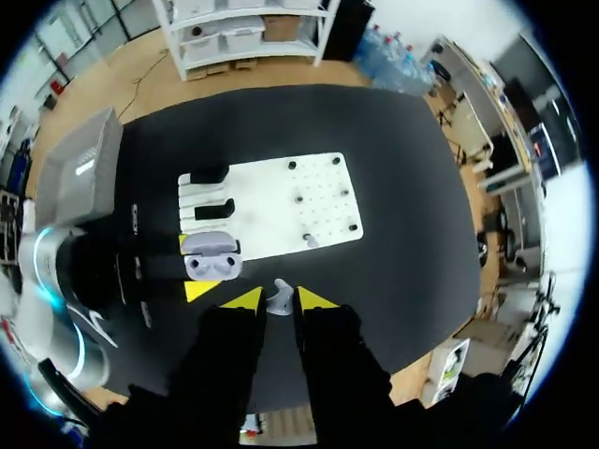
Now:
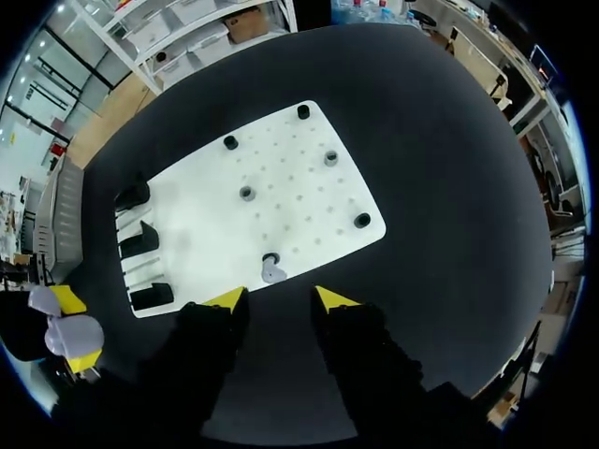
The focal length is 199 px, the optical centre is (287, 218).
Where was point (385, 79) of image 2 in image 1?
[386, 147]
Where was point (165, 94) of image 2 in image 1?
[230, 95]
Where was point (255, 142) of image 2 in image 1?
[305, 170]
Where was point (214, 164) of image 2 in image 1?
[278, 174]
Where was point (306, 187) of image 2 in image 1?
[329, 204]
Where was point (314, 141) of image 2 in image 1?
[337, 180]
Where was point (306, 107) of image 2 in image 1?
[338, 158]
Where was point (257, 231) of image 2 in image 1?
[300, 221]
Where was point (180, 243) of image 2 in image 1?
[246, 218]
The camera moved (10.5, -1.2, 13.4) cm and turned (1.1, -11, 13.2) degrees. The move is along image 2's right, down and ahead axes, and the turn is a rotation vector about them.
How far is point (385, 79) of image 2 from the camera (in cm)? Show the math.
Same point in image 1: (386, 147)
Lens distortion: too large to triangulate
Depth ≈ 18.7 cm
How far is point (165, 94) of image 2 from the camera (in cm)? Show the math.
Same point in image 1: (230, 95)
Lens distortion: too large to triangulate
Depth ≈ 24.4 cm
